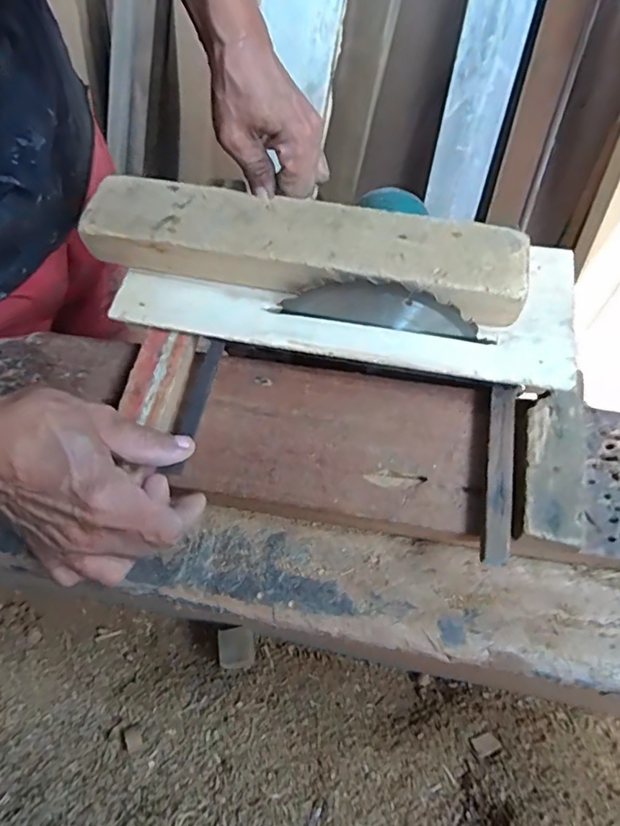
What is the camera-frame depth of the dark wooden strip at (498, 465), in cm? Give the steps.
Edges: (505, 386), (494, 566)
Actual size across the line of sight ≈ 12.1 cm
Apparent size = √((505 − 494)² + (566 − 386)²) = 180 px
Focal length ≈ 540 px
Depth = focal length × actual size / apparent size = 540 × 12.1 / 180 = 36.3 cm
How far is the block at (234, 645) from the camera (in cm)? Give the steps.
Edges: (237, 626), (236, 670)
Actual size across the line of sight ≈ 5.4 cm
Apparent size = √((237 − 236)² + (670 − 626)²) = 44 px
Depth = focal length × actual size / apparent size = 540 × 5.4 / 44 = 66.3 cm
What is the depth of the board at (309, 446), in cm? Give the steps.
Edges: (169, 475), (483, 516)
Actual size across the line of sight ≈ 22.5 cm
Apparent size = √((483 − 169)² + (516 − 475)²) = 317 px
Depth = focal length × actual size / apparent size = 540 × 22.5 / 317 = 38.3 cm
